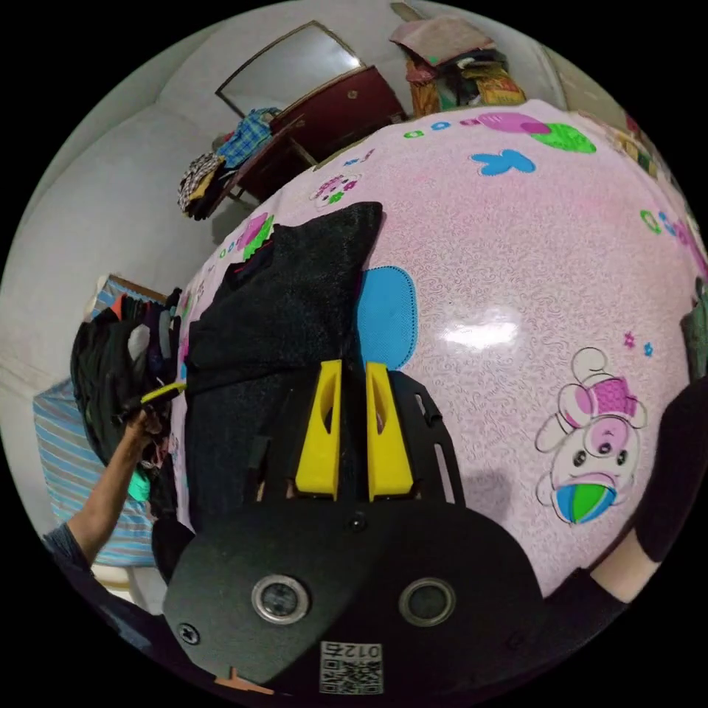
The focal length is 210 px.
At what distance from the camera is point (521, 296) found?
144mm

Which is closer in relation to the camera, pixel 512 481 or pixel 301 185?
pixel 512 481

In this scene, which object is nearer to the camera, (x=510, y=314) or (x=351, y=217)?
(x=510, y=314)

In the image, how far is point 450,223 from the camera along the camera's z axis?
194 millimetres

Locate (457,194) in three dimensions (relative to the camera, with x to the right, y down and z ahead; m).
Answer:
(0.130, -0.214, 0.195)

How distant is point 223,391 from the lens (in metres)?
0.355

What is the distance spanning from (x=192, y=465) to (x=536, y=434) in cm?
65.3

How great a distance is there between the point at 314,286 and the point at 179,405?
0.717m

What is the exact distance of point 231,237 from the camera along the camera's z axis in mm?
654

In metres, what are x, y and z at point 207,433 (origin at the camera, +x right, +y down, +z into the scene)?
(-0.315, 0.149, 0.368)

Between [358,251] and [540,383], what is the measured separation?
23.8 centimetres

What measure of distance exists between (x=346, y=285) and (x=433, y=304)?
0.100 meters

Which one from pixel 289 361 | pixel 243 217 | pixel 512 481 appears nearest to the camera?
pixel 512 481

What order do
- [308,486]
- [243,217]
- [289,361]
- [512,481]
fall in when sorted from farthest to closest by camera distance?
[243,217] → [289,361] → [512,481] → [308,486]

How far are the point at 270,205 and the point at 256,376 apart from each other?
0.568 m

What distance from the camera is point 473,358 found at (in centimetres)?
16.1

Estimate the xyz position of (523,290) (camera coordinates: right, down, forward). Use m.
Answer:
(0.150, -0.064, 0.143)

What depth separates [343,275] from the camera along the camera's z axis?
0.766 feet

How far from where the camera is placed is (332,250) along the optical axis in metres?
0.257

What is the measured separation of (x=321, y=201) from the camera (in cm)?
35.4

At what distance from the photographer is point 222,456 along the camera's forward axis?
0.317 metres

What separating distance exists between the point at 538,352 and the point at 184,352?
3.258 feet

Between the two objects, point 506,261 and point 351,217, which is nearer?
point 506,261
